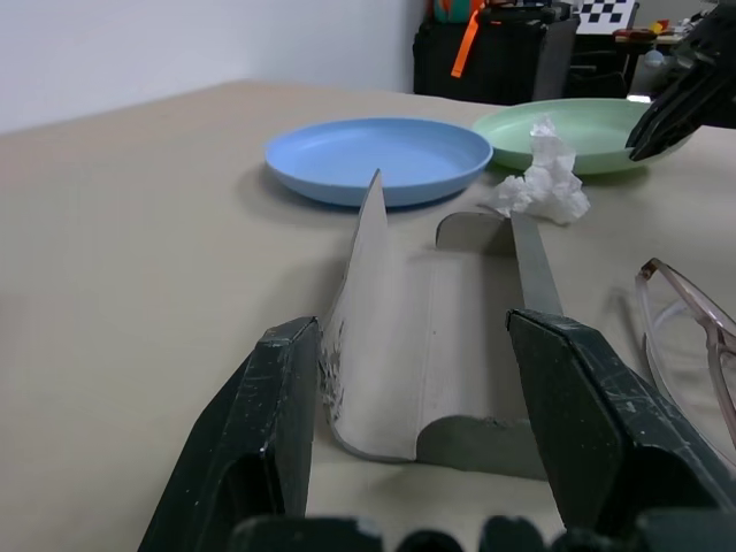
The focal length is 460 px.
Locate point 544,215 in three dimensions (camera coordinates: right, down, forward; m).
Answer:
(0.108, -0.038, 0.277)

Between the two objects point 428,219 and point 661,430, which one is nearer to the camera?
point 661,430

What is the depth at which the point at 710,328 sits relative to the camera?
14.1 cm

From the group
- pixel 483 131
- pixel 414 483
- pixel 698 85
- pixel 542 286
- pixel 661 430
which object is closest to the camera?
pixel 661 430

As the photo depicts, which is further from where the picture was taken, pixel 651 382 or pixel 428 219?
pixel 428 219

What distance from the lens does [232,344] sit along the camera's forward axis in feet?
0.62

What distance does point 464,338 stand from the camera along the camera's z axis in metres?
0.18

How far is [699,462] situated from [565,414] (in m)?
0.02

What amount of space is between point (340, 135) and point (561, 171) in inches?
9.05

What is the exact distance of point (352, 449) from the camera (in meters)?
0.14

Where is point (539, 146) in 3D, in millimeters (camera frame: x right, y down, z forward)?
(106, -81, 278)

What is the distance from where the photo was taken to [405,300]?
20.7 cm

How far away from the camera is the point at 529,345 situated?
95mm

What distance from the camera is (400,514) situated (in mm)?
118

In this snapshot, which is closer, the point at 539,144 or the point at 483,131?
the point at 539,144

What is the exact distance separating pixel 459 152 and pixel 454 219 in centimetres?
17.2

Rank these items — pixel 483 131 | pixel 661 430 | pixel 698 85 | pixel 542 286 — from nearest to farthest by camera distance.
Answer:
1. pixel 661 430
2. pixel 542 286
3. pixel 698 85
4. pixel 483 131

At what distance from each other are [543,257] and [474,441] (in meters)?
0.11

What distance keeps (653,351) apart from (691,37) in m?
0.23

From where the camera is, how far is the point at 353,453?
0.440 ft

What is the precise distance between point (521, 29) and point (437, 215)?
932 millimetres

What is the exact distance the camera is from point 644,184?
323 mm

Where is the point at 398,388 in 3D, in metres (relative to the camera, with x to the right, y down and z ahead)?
(0.011, 0.039, 0.162)
